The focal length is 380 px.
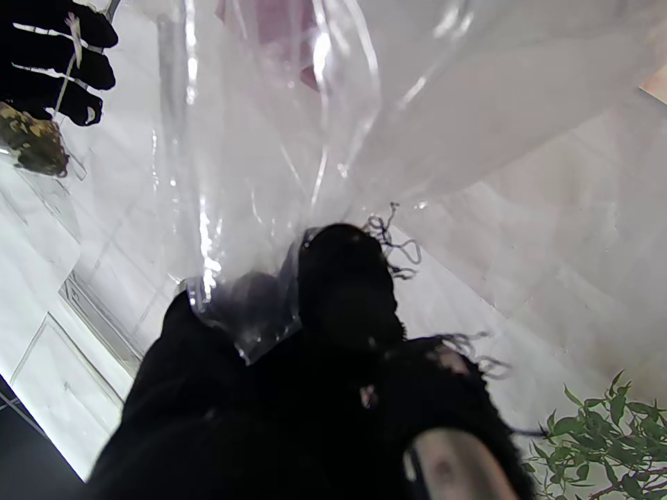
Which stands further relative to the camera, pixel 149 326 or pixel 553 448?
pixel 149 326

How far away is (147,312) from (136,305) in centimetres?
2.3

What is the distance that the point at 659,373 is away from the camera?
402 millimetres

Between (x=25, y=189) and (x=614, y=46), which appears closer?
(x=614, y=46)

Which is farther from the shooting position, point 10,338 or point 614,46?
point 10,338

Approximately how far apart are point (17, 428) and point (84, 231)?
176.6cm

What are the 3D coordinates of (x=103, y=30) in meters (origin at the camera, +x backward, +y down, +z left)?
(-0.221, -0.133, 0.140)

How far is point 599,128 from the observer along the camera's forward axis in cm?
40.9

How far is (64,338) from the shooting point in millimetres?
598

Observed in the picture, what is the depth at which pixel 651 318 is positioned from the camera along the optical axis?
40.3 cm

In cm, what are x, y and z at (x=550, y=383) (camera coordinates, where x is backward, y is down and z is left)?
(-42.9, 14.5, -23.4)

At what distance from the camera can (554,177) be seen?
420 mm

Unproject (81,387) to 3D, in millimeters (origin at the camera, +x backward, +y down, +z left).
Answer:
(-596, 231, 425)

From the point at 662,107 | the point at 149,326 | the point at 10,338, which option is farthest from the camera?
the point at 10,338

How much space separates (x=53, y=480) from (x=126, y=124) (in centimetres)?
190.8

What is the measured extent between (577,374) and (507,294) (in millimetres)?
108

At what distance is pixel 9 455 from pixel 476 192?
7.220ft

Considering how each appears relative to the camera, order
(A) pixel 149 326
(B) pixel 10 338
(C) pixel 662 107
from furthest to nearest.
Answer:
(B) pixel 10 338, (A) pixel 149 326, (C) pixel 662 107

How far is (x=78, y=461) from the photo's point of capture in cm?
61.0

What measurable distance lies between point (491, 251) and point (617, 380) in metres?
0.180

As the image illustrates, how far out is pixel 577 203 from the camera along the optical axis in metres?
0.416

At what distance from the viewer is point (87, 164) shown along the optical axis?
56.5cm

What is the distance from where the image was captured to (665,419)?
40.1 cm
